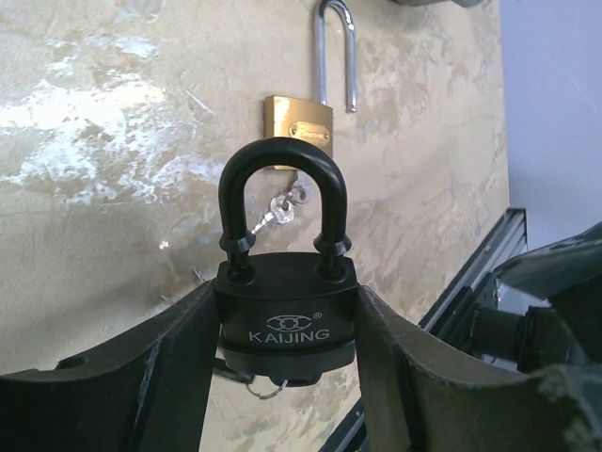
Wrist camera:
From the camera's point of view, is point <501, 80> or the brass padlock seen at <299, 120> farther away?
=> Point <501, 80>
What is the depth value of the black padlock seen at <287, 315>, in centimeters? No need to be exact. Say it as you would aloud.
=> Thirteen centimetres
What distance separates the desk seen at <103, 245> from the camera, in centimeters? No need to be exact. Say it as you would aloud.
=> Seventeen centimetres
